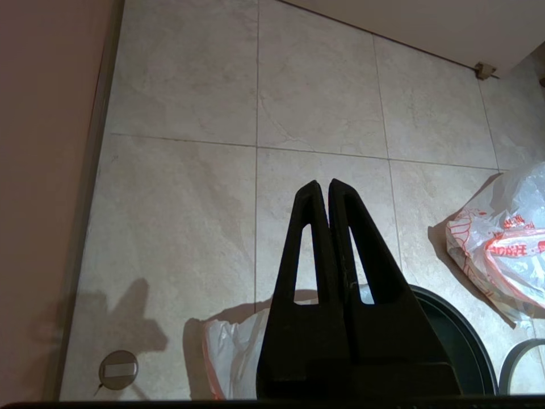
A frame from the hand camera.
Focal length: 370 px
**Question:** What is the distance between the camera and point (470, 170)? Report lengths in centimeters.
**Answer:** Estimated at 88.0 centimetres.

**Question:** Is point (516, 263) nearer than 130 centimetres to the camera or not?
**Answer:** yes

**Question:** what depth is point (414, 236) at
Report lengths in centimeters.
**Answer:** Roughly 78.8 centimetres.

**Question:** Point (67, 241) or point (230, 81): which one is farther away from the camera?
**Answer:** Looks like point (230, 81).

**Question:** Depth of point (511, 96) from the viewer? Report lengths in centimeters.
**Answer:** Looks like 100.1 centimetres.

**Question:** Distance of point (67, 241) relative to point (516, 263)? Report lengths in centimeters.
**Answer:** They're about 78.3 centimetres apart.

**Question:** Work out how far point (46, 132) is from the camera's viewpoint. Report lengths in centimeters.
**Answer:** Close to 53.1 centimetres.

